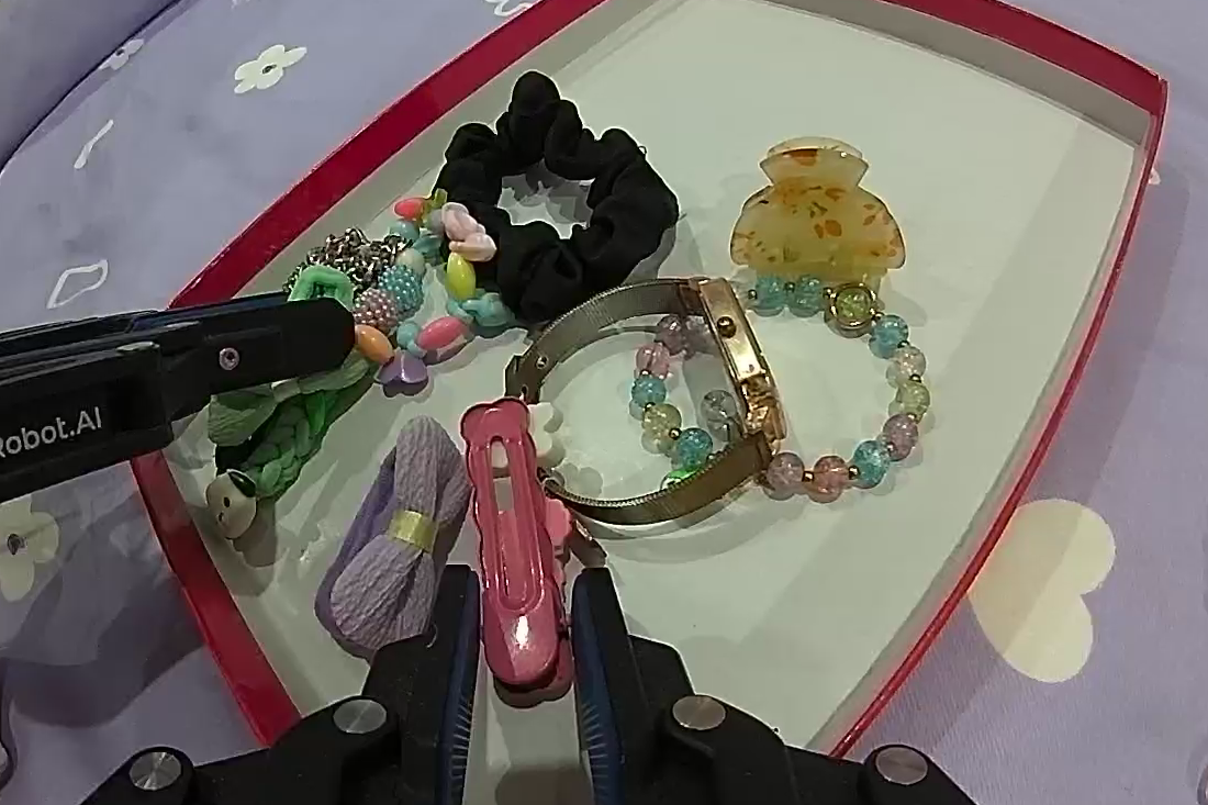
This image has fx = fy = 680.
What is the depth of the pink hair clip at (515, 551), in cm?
13.3
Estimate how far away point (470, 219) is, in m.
0.176
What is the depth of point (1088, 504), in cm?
10.3
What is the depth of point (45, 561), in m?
0.184
